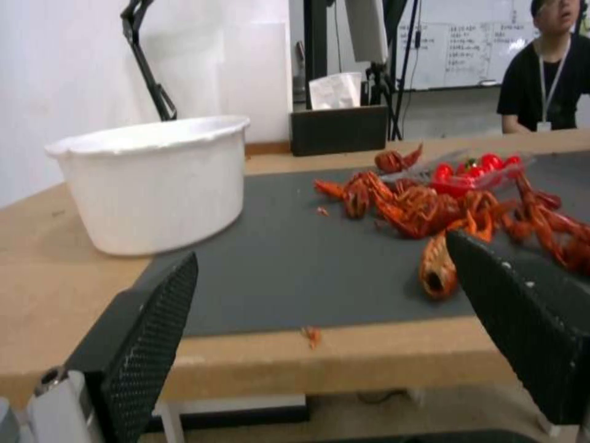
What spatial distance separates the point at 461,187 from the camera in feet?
1.17

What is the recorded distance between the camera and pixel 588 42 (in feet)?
5.54

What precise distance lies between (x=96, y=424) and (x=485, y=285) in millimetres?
114

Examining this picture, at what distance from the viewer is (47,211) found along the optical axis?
1.627 ft

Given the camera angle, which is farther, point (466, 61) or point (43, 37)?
point (466, 61)

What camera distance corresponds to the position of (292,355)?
0.20 meters

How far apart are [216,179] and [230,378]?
0.18 metres

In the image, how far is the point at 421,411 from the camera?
1104mm

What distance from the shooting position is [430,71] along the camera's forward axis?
99.00 inches

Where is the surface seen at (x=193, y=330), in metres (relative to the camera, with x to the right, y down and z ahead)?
(-0.075, 0.059, 0.222)

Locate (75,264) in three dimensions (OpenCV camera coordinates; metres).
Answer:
(-0.249, 0.034, 0.336)

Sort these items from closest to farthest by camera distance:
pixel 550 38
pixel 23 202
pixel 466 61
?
pixel 23 202, pixel 550 38, pixel 466 61

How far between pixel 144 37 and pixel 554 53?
2133 mm

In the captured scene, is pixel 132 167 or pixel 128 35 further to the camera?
pixel 128 35

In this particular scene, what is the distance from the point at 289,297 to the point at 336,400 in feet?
3.39

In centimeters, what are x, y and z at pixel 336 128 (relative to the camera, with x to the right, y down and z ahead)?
(9.9, -17.0, 70.4)

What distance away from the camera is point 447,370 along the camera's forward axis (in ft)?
0.62

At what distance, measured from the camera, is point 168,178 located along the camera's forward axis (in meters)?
0.30

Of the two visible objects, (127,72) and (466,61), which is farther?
(466,61)

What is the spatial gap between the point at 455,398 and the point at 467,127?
2.28 metres

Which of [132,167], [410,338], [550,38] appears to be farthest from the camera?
[550,38]

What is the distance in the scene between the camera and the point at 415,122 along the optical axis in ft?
9.22

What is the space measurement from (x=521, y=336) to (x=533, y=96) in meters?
2.25
